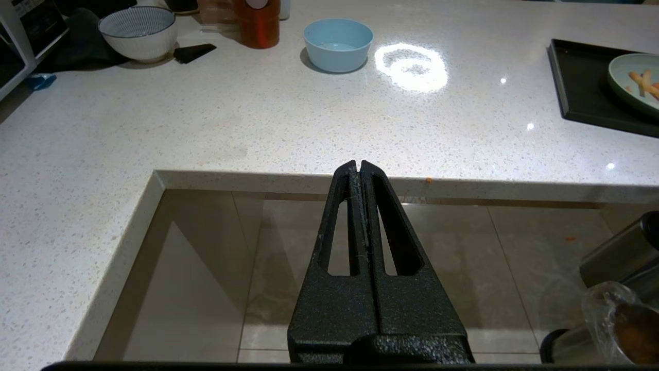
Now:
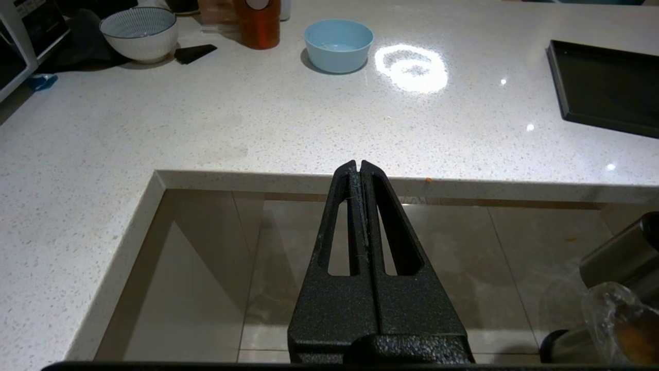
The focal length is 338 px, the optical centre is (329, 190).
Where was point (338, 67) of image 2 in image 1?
[338, 66]
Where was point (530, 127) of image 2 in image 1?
[530, 126]
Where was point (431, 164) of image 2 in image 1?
[431, 163]
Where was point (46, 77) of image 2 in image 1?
[45, 77]
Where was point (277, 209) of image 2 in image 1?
[277, 209]
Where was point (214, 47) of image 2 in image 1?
[213, 47]
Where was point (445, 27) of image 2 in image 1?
[445, 26]
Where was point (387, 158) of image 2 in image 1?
[387, 158]
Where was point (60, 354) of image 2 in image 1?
[59, 355]
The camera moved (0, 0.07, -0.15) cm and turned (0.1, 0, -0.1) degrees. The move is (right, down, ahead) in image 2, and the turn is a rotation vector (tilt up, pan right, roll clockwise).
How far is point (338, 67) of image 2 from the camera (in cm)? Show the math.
Match in image 1: (338, 66)
Lens distortion: small
Without the rotation = (338, 66) rotated by (-0.1, 0, 0.1) degrees = (338, 67)
Shift in x = 338 - 338 = 0 px, too small to triangulate
Depth by eye ≈ 55.9 cm
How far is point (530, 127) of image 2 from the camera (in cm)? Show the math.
Match in image 1: (530, 126)
Lens distortion: small
Without the rotation = (530, 126) rotated by (-0.1, 0, 0.1) degrees = (530, 127)
Shift in x = 530 - 530 = 0 px, too small to triangulate
Depth by eye ≈ 49.6 cm
